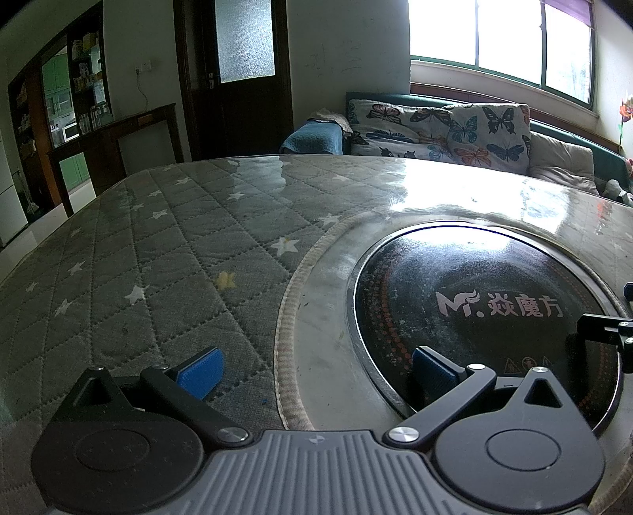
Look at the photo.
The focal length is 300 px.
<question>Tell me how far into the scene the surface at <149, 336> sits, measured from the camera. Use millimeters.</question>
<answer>170 millimetres</answer>
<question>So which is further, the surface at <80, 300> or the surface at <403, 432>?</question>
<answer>the surface at <80, 300></answer>
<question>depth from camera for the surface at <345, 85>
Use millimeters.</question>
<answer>1638 millimetres</answer>
